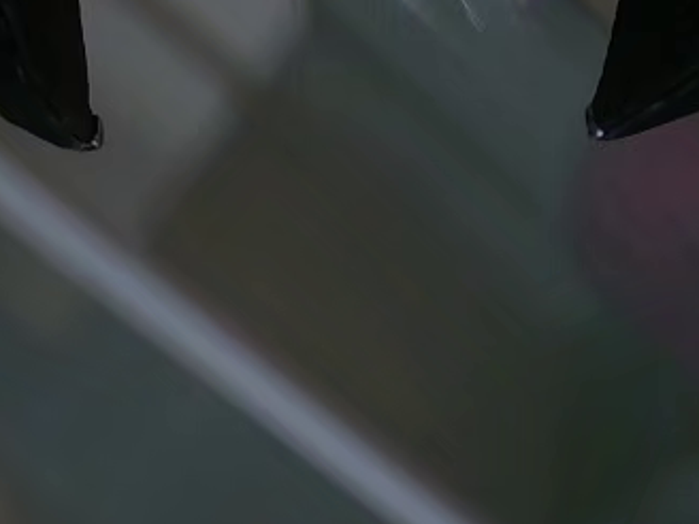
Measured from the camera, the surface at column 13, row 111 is 9.5 cm away.
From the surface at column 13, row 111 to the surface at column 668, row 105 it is 7.4 cm.
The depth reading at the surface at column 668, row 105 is 9.6 cm.
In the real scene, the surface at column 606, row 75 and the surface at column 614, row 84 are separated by 0.3 cm, point to point.
